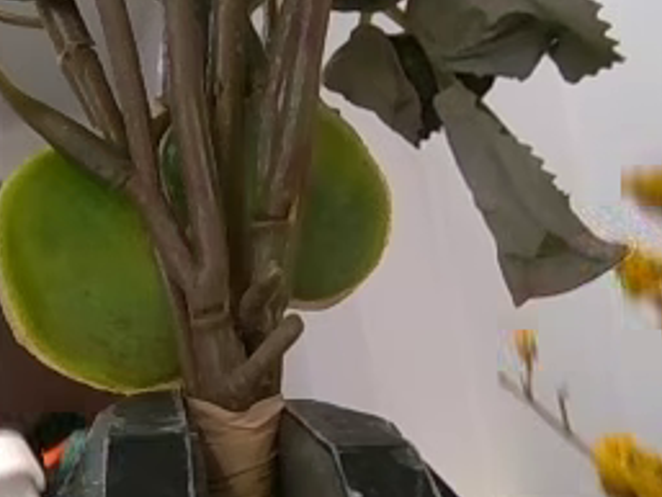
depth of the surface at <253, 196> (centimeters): 10
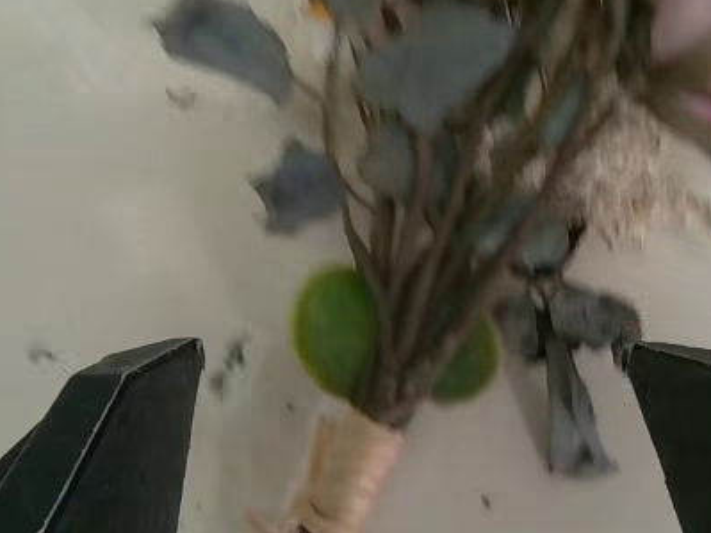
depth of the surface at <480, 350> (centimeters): 18
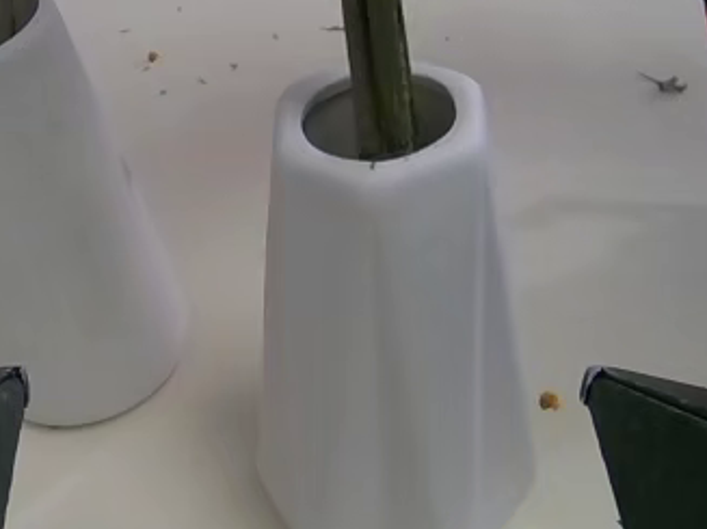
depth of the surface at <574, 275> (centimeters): 33
